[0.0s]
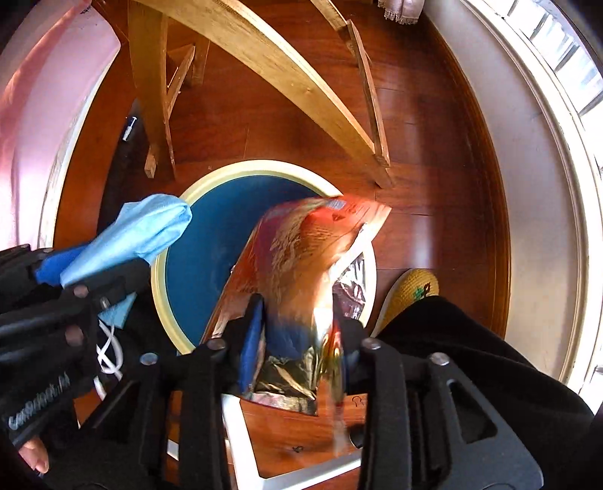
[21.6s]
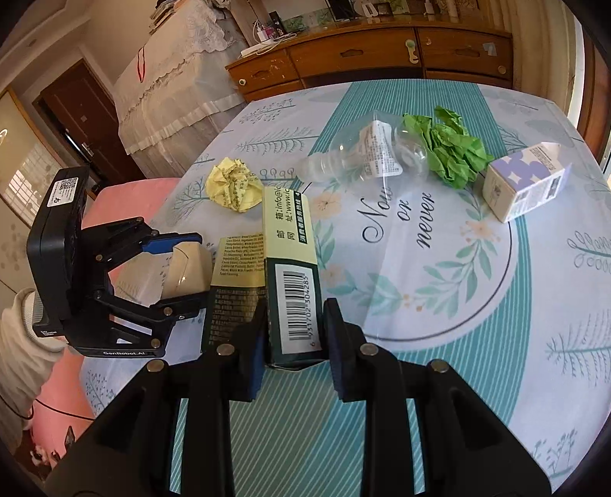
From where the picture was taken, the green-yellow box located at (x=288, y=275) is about 10.9 cm away.
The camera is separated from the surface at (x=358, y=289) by 15.9 cm.
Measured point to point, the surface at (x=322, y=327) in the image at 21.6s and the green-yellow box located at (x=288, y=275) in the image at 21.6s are 2.9 cm apart.
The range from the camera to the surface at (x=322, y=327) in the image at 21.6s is 10.5 cm.
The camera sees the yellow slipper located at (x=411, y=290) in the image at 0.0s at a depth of 39.7 cm.
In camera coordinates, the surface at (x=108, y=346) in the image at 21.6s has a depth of 10.9 cm.
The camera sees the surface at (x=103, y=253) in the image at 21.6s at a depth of 15.0 cm.
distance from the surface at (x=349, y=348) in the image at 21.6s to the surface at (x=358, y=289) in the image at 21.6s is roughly 8.3 cm
